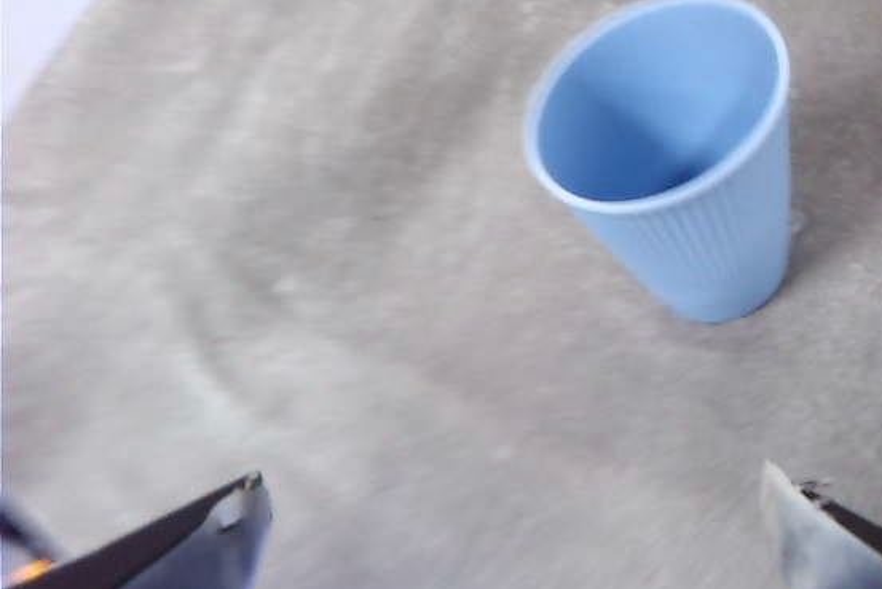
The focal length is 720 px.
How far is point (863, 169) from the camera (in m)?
0.297
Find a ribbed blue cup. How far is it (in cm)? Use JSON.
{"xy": [657, 123], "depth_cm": 28.0}
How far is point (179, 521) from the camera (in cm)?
10.6
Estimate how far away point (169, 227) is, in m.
0.497
